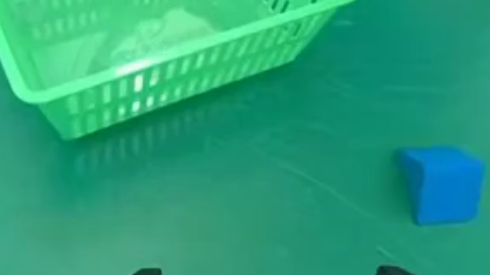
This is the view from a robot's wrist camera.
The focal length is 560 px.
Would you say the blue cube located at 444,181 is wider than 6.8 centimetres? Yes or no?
No
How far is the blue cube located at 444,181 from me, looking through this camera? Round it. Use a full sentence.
Looking through the camera, the blue cube located at 444,181 is about 10 inches away.
